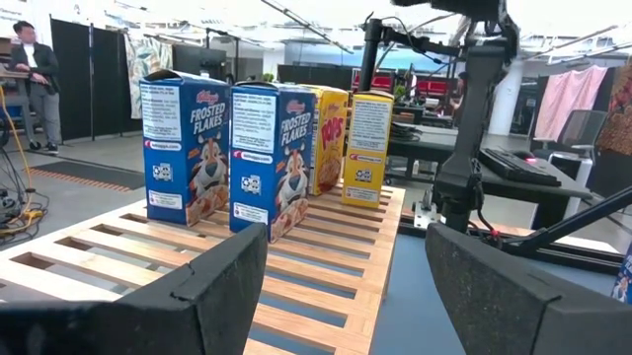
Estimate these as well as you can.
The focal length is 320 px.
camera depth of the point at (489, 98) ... 0.618 meters
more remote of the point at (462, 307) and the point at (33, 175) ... the point at (33, 175)
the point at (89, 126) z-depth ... 4.757 meters
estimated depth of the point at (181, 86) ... 0.240 meters
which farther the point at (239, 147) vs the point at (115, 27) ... the point at (115, 27)
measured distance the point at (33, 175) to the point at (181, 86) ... 4.233 meters
